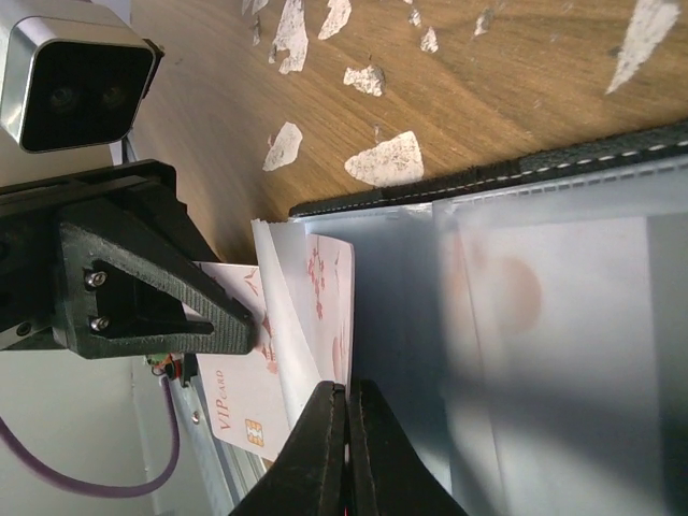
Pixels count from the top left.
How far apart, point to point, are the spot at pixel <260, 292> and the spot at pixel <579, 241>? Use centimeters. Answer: Somewhere around 10.8cm.
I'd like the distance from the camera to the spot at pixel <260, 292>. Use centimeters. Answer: Maybe 14.9cm.
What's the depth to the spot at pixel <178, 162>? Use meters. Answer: Roughly 0.317m from the viewpoint.
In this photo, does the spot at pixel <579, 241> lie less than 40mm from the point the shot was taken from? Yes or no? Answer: no
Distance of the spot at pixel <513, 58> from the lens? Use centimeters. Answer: About 7.6cm from the camera.
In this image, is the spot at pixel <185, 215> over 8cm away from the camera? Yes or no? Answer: yes
